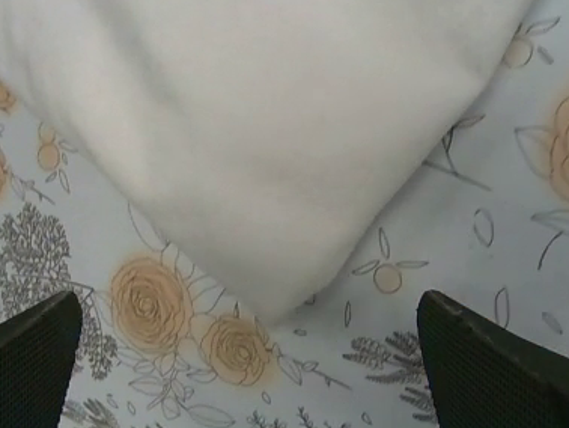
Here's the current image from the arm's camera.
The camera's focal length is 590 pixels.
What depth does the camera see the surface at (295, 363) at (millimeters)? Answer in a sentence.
The surface at (295, 363) sits 207 millimeters from the camera.
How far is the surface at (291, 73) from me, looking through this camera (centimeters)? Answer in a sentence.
The camera sees the surface at (291, 73) at a depth of 17.3 centimeters.
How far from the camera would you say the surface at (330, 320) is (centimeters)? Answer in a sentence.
The surface at (330, 320) has a depth from the camera of 19.9 centimeters.
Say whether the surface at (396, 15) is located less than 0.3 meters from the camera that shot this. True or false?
true
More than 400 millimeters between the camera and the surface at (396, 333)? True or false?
false
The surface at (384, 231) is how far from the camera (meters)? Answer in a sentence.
The distance between the lens and the surface at (384, 231) is 0.188 meters.
